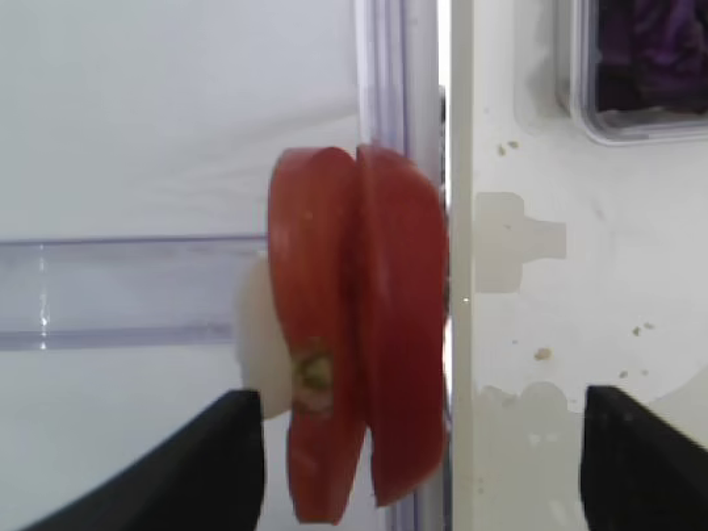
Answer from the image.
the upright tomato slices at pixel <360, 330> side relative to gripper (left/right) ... Left.
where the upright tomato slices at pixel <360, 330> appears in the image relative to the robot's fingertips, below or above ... Above.
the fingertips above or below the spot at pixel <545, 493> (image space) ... Above.
